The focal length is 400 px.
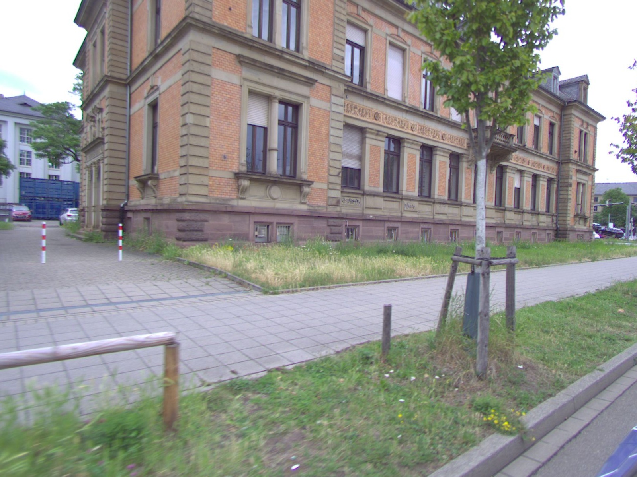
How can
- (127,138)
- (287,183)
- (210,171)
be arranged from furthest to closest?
(127,138) > (287,183) > (210,171)

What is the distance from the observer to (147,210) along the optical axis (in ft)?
47.1

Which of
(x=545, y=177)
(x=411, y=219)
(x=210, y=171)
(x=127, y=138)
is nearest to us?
(x=210, y=171)

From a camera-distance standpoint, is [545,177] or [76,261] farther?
[545,177]

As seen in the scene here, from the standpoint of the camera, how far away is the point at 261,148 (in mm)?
13805

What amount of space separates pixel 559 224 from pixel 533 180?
17.4 feet

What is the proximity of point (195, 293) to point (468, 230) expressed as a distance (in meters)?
18.9

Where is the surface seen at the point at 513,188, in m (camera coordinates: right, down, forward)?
(12.87, -3.17, 25.74)

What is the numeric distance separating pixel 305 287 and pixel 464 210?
1688cm

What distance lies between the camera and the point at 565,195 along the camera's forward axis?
3012cm

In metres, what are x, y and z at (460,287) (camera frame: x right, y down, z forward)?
(3.14, 1.04, 8.68)

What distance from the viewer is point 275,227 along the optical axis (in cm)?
1346

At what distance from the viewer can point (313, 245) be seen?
11614 millimetres

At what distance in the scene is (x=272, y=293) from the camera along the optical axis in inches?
280

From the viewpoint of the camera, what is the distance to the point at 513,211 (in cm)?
2573

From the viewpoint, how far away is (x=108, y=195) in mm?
16542

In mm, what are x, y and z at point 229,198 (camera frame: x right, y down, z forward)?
(-2767, -1218, 12407)

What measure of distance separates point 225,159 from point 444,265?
7.22m

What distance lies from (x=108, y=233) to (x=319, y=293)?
1250 cm

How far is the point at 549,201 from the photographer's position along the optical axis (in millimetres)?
30490

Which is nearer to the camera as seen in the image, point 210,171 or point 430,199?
point 210,171

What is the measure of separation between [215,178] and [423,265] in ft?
21.8

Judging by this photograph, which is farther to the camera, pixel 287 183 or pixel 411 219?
pixel 411 219
